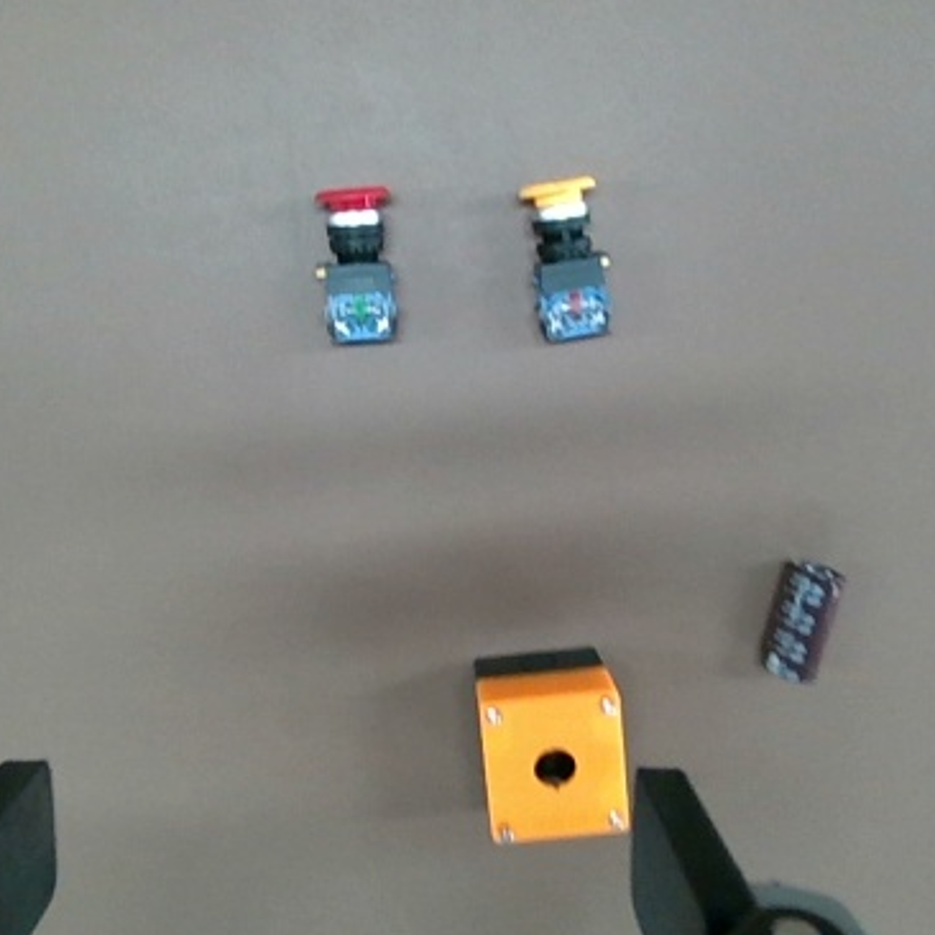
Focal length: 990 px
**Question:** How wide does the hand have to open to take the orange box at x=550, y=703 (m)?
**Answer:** 0.070 metres

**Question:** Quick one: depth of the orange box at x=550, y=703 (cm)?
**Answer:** 50.2 centimetres

